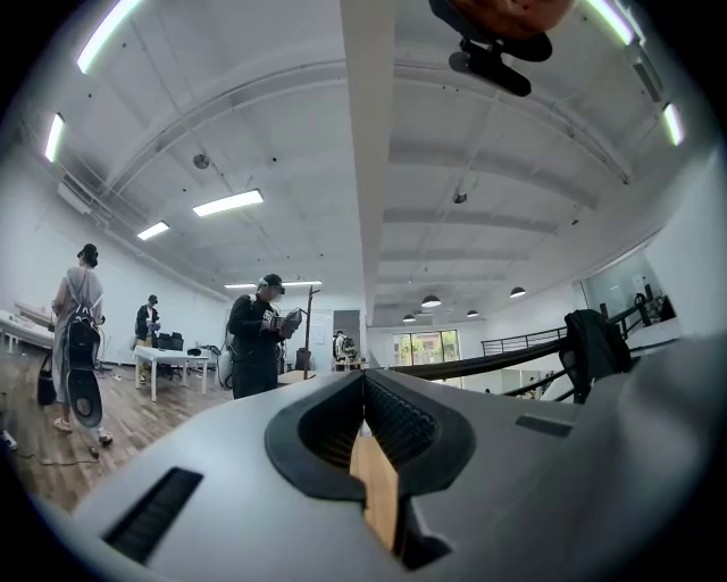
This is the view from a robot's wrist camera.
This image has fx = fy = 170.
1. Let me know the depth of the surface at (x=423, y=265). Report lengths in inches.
194.0 in
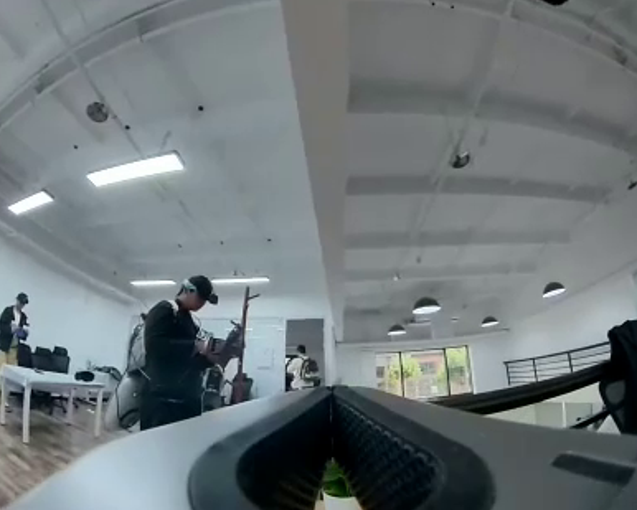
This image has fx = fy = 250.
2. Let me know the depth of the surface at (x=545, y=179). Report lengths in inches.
117.1 in
